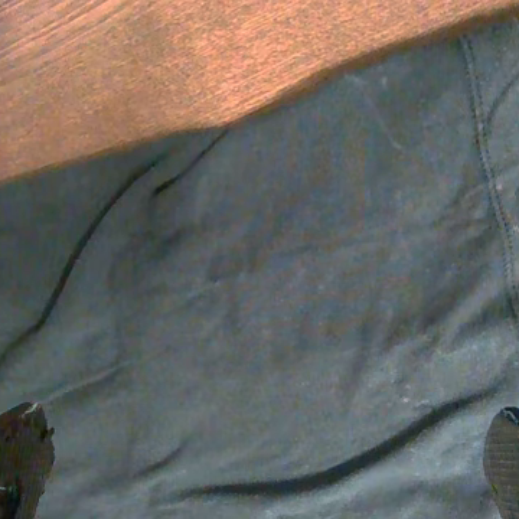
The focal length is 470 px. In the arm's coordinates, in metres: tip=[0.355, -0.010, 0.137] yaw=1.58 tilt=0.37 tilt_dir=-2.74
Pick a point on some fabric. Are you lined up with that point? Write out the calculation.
Fabric: at (274, 294)
Spot straight below the gripper: (312, 300)
Offset right in the image ≈ -0.019 m
Offset up in the image ≈ 0.002 m
Image right, in the arm's axes = (cos(yaw), sin(yaw)) = (cos(1.58), sin(1.58)) = (-0.009, 1.000)
Image up, in the arm's axes = (-sin(yaw), cos(yaw)) = (-1.000, -0.009)
Move = offset right × image right + offset up × image up = -0.019 × (-0.009, 1.000) + 0.002 × (-1.000, -0.009) = (-0.002, -0.019) m
Goal = tip + move = (0.355, -0.010) + (-0.002, -0.019) = (0.353, -0.029) m
Length of the move = √((-0.002)² + (-0.019)²) = 0.019 m
Lined up (within 0.02 m)? 0.019 < 0.02, so yes
